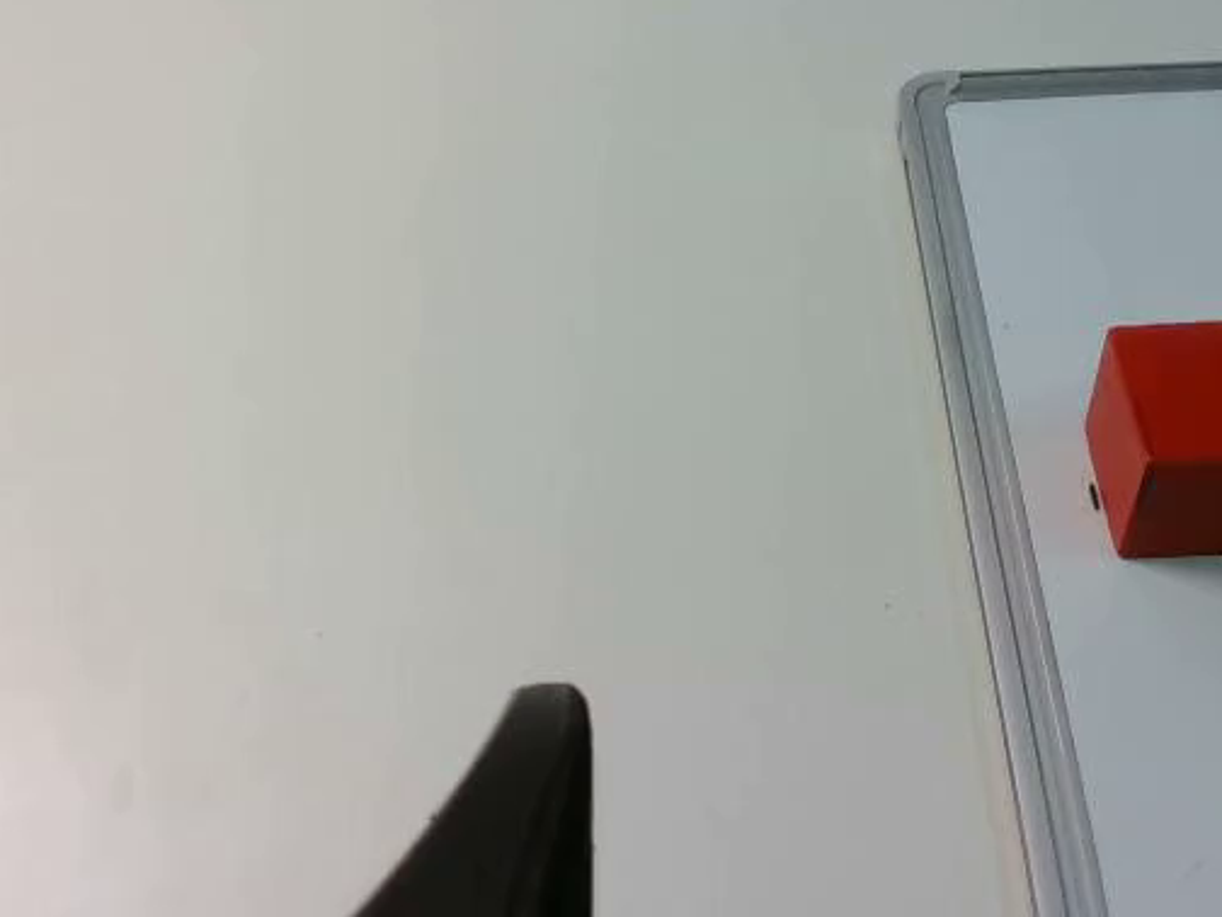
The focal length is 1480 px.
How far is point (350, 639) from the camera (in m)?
0.44
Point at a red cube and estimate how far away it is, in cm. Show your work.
Pixel: (1208, 440)
Endpoints: (1207, 321), (1207, 556)
Size in pixels = 556 - 321 = 235 px
Physical size ~ 6.9 cm
Distance from the camera = focal length * physical size / size in pixels = 1480 * 6.9 / 235 = 43.5 cm
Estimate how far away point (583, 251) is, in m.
0.55
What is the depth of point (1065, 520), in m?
0.46
